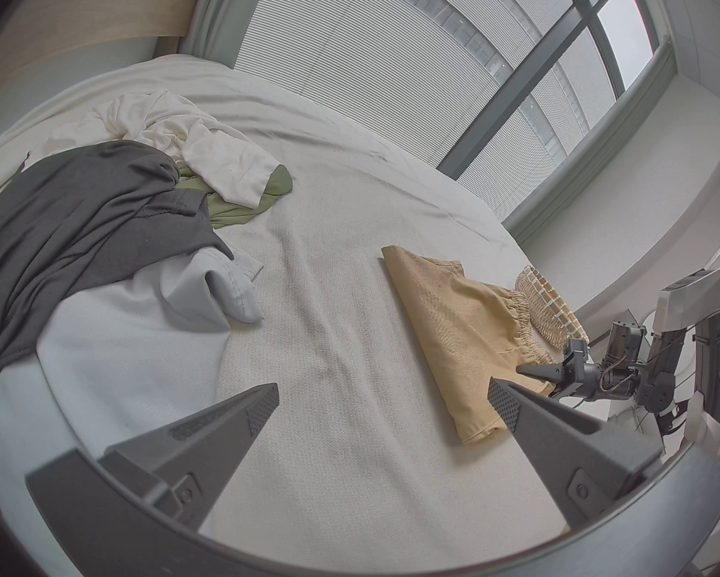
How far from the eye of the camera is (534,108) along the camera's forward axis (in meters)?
0.866

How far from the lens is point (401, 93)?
896mm

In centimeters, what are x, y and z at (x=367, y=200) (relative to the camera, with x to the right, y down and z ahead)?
(1.3, -16.5, 39.8)

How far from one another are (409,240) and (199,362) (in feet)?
1.145

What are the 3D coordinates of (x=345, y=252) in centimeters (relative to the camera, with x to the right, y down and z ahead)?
(-1.9, -4.6, 28.5)

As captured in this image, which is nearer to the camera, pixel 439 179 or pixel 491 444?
pixel 491 444

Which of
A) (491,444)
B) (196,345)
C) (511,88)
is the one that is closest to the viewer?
(196,345)

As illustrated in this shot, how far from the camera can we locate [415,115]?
1000mm

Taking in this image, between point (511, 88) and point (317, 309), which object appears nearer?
point (317, 309)

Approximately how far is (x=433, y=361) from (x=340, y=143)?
552mm

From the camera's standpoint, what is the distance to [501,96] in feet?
2.849

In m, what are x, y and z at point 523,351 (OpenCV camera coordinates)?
(0.259, 0.105, 0.299)

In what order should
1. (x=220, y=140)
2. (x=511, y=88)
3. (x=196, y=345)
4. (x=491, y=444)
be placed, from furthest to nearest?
1. (x=511, y=88)
2. (x=220, y=140)
3. (x=491, y=444)
4. (x=196, y=345)

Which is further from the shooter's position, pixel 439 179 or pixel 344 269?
pixel 439 179

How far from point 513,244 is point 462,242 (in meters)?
0.677

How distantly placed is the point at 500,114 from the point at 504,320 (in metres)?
1.319

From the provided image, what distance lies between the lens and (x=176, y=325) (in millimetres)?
131

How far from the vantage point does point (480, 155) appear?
44.85 inches

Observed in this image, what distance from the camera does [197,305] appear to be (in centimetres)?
13.6

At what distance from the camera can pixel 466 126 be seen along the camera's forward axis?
1.074m

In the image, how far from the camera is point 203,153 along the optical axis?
206mm

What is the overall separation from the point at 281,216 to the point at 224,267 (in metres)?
0.138

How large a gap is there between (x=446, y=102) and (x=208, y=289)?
4.743 ft
